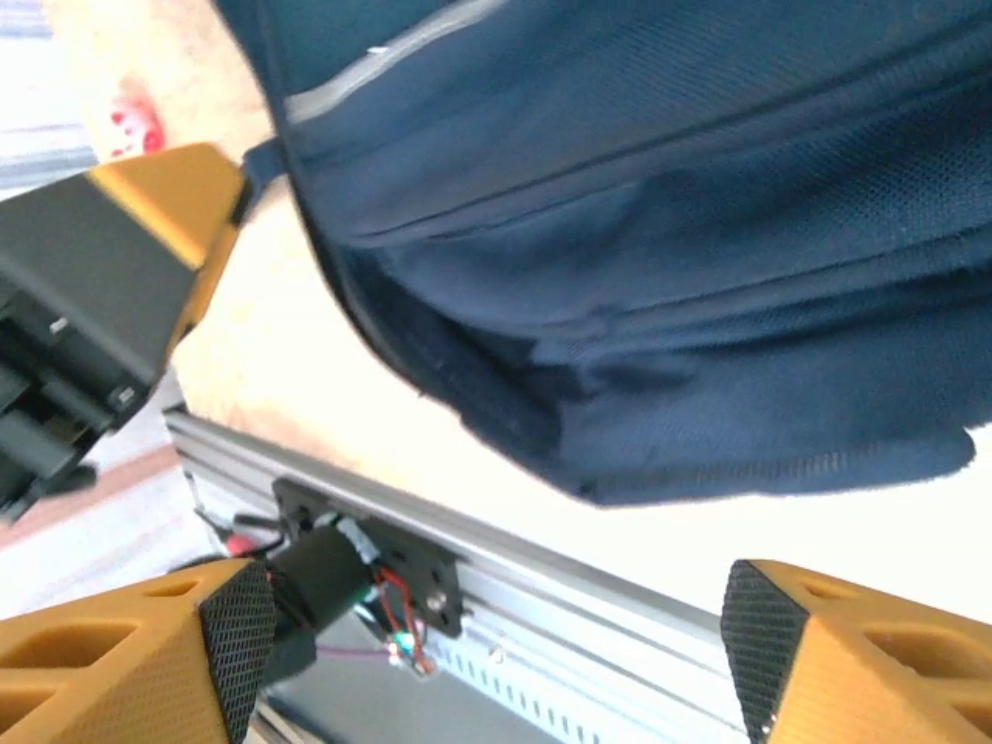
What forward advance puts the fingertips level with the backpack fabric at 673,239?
roughly 8.7 centimetres

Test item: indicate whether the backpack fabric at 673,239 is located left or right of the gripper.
right

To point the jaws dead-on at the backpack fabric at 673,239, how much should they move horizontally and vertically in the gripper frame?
4.4 centimetres to the right, 3.5 centimetres up

